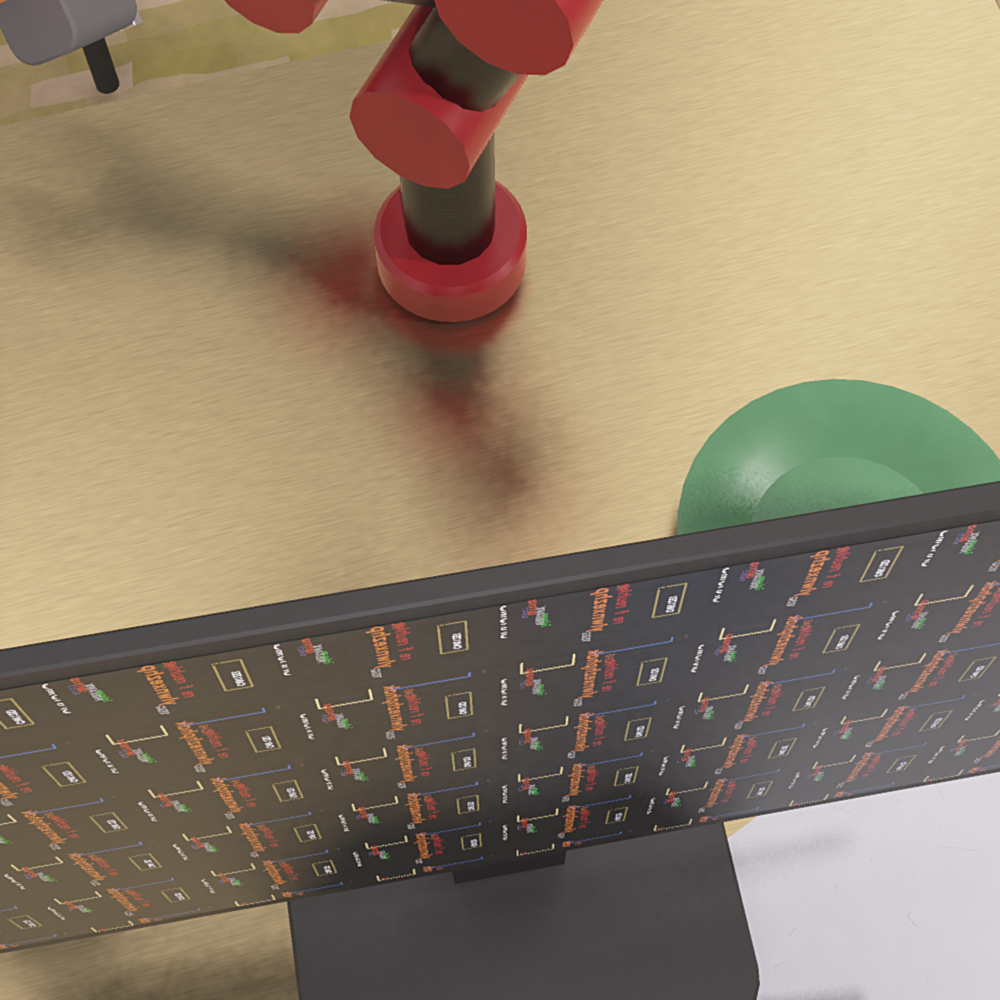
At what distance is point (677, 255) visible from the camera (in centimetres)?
96.6

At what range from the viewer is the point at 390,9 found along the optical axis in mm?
1969

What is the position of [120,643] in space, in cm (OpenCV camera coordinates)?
(-10.0, 3.8, 42.8)

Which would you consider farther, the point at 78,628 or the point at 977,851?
the point at 78,628

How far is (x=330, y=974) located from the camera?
0.783 m

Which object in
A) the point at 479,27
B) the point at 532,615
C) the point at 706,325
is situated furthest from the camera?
the point at 706,325

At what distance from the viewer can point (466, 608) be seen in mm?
440

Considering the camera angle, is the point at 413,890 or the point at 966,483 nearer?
the point at 413,890

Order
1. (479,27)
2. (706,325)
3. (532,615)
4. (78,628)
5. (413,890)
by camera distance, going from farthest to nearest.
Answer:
(706,325)
(78,628)
(413,890)
(479,27)
(532,615)

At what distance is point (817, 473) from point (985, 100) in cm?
28.9

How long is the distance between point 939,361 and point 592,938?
387 millimetres

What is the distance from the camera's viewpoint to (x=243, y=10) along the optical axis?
86.6 cm

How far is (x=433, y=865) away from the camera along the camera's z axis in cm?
71.0

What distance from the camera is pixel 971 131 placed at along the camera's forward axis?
100.3cm

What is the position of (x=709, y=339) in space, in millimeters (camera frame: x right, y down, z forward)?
(121, -93, 942)

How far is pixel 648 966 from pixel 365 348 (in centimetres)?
38.0

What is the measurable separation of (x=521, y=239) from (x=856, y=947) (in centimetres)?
42.4

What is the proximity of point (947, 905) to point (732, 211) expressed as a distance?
42.0 centimetres

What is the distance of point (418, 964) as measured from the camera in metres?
0.784

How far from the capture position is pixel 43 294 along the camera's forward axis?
0.957m

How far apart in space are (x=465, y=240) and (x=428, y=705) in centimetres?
44.7

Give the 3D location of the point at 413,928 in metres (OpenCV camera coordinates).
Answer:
(-0.042, 0.208, 0.791)
